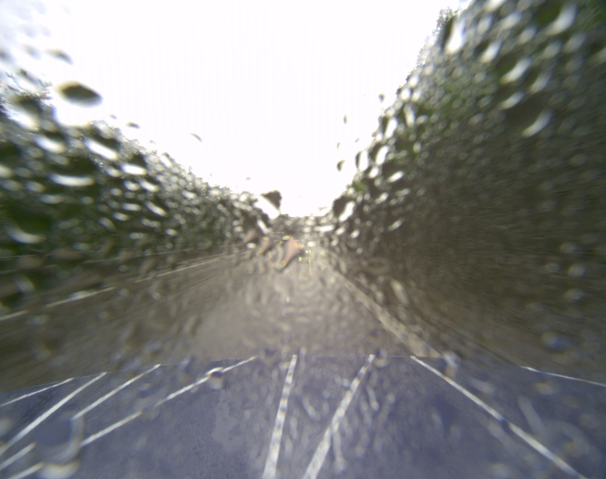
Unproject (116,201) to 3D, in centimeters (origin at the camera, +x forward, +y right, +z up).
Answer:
(2835, -2383, 486)

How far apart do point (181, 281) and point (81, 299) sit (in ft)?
10.1

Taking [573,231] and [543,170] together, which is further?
[543,170]

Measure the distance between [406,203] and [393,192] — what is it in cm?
171

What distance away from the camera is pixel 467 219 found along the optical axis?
16.1ft

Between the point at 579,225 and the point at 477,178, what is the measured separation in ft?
7.22

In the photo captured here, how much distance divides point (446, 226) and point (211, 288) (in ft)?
24.1

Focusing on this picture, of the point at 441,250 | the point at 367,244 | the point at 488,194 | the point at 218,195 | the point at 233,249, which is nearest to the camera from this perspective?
the point at 488,194

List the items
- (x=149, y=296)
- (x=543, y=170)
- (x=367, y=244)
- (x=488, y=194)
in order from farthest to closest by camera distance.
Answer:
(x=367, y=244) → (x=149, y=296) → (x=488, y=194) → (x=543, y=170)

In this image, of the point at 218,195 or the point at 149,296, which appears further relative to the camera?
the point at 218,195

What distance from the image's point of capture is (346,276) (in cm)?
973

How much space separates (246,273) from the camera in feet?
36.2

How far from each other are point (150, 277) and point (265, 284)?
6.10 metres

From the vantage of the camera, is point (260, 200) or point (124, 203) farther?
point (260, 200)

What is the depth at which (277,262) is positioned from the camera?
15929 mm

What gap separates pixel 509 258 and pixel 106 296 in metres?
10.2

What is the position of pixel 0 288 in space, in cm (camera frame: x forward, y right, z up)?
(584, -811, -132)

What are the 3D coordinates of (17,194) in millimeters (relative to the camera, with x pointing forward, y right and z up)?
(12739, -16640, 2636)

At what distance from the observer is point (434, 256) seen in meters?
5.59

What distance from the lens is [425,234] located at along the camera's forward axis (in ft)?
20.7

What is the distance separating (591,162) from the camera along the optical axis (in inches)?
118

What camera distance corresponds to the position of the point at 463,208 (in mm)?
5083

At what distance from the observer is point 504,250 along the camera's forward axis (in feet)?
12.6
